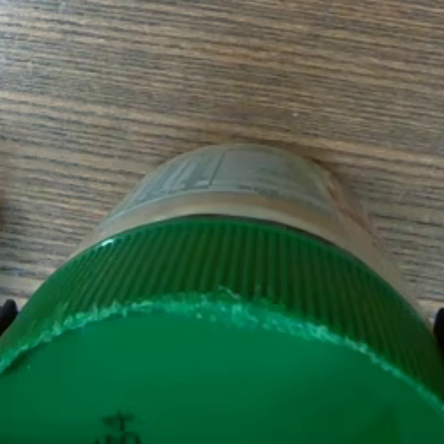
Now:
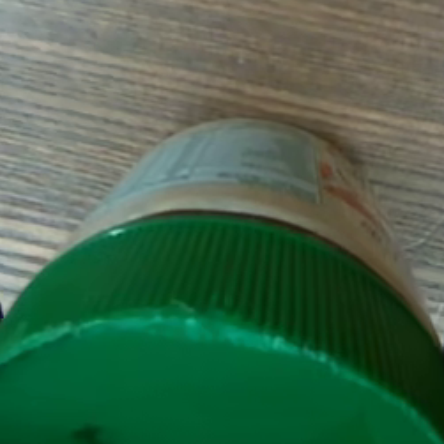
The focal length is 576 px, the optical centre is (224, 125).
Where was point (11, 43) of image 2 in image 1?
[67, 109]
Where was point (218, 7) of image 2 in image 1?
[271, 64]
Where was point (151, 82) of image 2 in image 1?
[207, 139]
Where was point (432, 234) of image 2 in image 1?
out of view
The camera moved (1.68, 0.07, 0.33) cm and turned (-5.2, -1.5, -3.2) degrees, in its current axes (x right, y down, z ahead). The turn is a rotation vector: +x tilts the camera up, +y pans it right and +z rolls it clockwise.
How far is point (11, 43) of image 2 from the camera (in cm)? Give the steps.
Match in image 1: (67, 109)
Lens distortion: small
With the camera's turn undone = (67, 109) rotated by (5.2, 1.5, 3.2) degrees = (85, 48)
Parallax in x = 85 - 11 = 74 px
Pixels from centre = 85 - 224 = -139 px
Depth = (focal length * move right - pixels from centre * move ahead) / parallax = (576 * 1.68 - (-139) * 0.33) / 74 = (967.68 - (-45.87)) / 74 = 1013.55 / 74 = 13.7 cm
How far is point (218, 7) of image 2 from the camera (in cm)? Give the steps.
Match in image 1: (271, 64)
Lens distortion: small
With the camera's turn undone = (271, 64) rotated by (5.2, 1.5, 3.2) degrees = (292, 13)
Parallax in x = 292 - 218 = 74 px
Pixels from centre = 292 - 224 = 68 px
Depth = (focal length * move right - pixels from centre * move ahead) / parallax = (576 * 1.68 - 68 * 0.33) / 74 = (967.68 - 22.44) / 74 = 945.24 / 74 = 12.8 cm
